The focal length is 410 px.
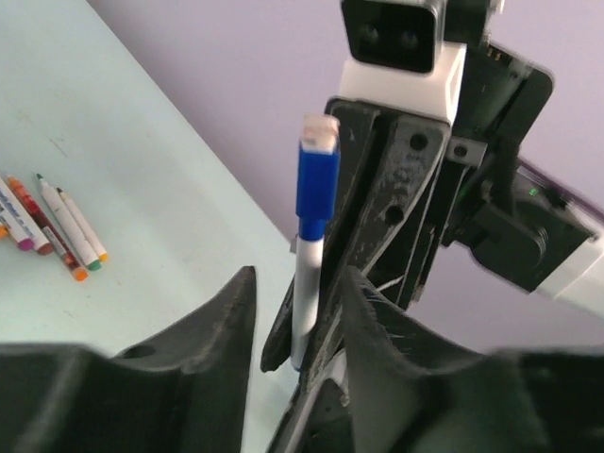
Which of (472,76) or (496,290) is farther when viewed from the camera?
(496,290)

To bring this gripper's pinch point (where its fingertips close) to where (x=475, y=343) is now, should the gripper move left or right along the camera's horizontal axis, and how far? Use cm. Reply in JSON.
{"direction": "right", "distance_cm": 3.5}

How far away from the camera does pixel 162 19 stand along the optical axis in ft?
2.127

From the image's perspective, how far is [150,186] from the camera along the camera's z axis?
1.676ft

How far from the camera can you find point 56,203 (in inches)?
15.35

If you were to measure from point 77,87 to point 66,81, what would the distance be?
14 mm

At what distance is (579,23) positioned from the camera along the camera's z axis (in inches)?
19.51

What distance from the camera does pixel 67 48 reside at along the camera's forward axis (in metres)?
0.537

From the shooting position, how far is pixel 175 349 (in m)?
0.080

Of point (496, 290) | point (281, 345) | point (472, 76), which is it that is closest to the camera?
point (281, 345)

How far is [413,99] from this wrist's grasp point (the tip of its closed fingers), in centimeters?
10.3

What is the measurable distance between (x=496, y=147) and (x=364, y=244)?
0.131m

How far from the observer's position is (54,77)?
19.33 inches

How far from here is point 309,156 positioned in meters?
0.115

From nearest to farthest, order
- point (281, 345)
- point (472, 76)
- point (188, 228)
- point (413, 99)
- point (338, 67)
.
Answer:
point (281, 345), point (413, 99), point (472, 76), point (188, 228), point (338, 67)

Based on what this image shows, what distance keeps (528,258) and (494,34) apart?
1.319 ft

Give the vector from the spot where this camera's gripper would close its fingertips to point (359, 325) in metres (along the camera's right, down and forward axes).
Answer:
(0.017, 0.009, -0.040)

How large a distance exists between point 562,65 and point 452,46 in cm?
44.5

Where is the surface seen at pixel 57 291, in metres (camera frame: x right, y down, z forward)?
(-0.214, 0.057, 0.354)

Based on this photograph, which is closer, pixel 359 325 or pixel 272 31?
pixel 359 325

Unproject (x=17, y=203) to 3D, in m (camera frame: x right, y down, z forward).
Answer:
(-0.253, -0.020, 0.360)

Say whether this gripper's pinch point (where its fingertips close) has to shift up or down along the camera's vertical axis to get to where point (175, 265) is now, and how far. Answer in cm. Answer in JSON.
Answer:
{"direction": "down", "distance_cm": 2.7}

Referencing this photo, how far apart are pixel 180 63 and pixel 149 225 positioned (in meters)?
0.328

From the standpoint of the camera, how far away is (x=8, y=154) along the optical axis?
0.390m

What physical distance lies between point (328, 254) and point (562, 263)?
0.589 ft

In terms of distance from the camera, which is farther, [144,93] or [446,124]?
[144,93]

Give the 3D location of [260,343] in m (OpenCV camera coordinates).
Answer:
(-0.052, 0.143, 0.499)
